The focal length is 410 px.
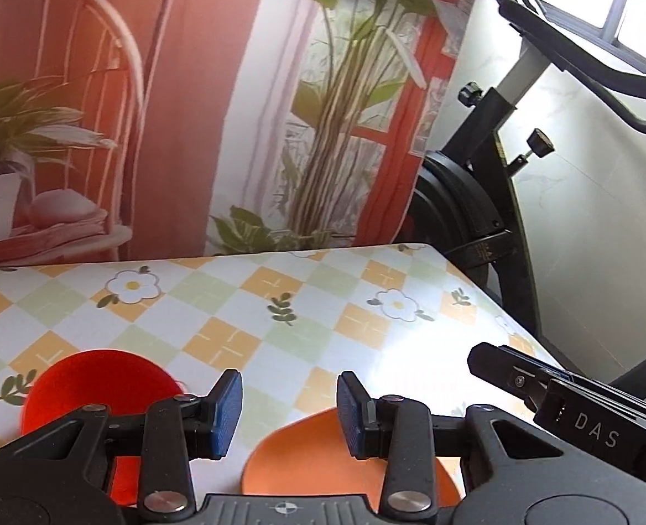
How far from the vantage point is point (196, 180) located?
1.749 feet

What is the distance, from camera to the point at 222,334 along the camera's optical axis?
0.384 meters

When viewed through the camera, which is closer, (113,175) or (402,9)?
(113,175)

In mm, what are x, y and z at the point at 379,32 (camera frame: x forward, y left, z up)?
(524, -86, 328)

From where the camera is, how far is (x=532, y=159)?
36.90 inches

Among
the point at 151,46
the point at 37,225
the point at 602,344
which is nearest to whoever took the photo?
the point at 151,46

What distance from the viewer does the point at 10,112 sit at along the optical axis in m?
0.317

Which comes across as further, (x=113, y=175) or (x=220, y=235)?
(x=220, y=235)

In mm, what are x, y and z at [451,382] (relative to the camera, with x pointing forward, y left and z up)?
(425, -142, -129)

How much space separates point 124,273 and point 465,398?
1.286ft

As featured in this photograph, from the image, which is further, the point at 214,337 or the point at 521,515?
the point at 214,337

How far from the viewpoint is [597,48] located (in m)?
0.735

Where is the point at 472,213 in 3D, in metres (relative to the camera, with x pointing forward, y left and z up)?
(0.788, -0.299, 0.100)

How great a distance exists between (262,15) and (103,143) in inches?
9.38

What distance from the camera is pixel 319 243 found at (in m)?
0.734

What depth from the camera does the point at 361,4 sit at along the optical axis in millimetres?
482

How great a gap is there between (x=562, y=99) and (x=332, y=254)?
754 millimetres

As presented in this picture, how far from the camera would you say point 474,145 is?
30.29 inches

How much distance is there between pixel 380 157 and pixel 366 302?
0.988 ft

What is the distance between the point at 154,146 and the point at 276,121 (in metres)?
0.171

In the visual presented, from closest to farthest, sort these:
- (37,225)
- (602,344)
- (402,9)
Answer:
(37,225), (402,9), (602,344)

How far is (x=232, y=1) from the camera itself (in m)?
0.386

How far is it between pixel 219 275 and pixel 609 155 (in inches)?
35.93
